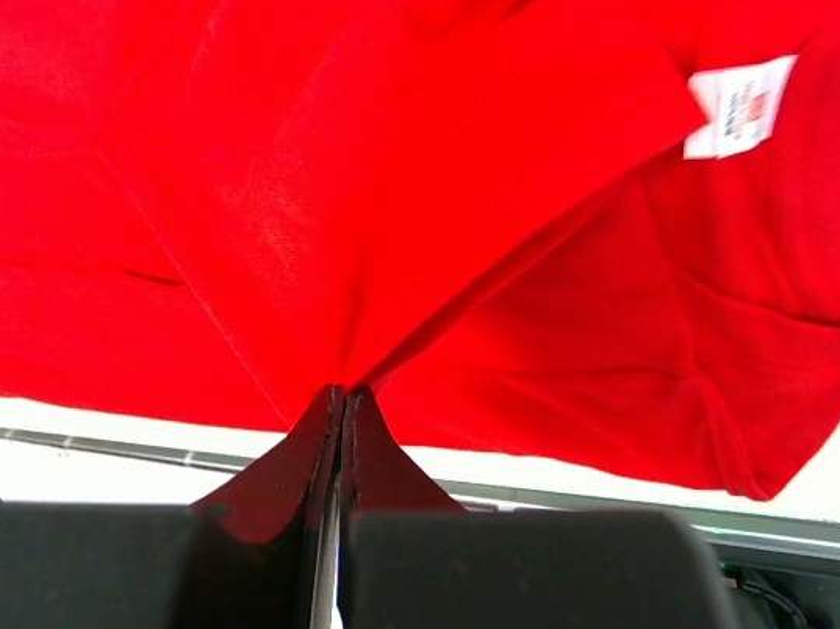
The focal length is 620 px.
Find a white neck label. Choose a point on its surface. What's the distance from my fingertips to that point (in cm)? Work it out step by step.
Where the fingertips would meet: pixel (348, 398), depth: about 14.9 cm
White neck label: pixel (740, 105), depth: about 18.9 cm
Forward = object depth - fingertip depth = 18.9 - 14.9 = 4.0 cm
Right of the fingertips: about 12.0 cm
Down from the fingertips: about -8.7 cm
Straight-line distance = sqrt(forward^2 + right^2 + down^2) = sqrt(4.0^2 + 12.0^2 + (-8.7)^2) = 15.4 cm
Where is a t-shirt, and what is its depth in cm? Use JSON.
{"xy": [343, 179], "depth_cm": 23.4}
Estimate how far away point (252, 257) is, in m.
0.27
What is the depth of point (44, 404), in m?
0.39
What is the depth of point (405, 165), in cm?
22.6
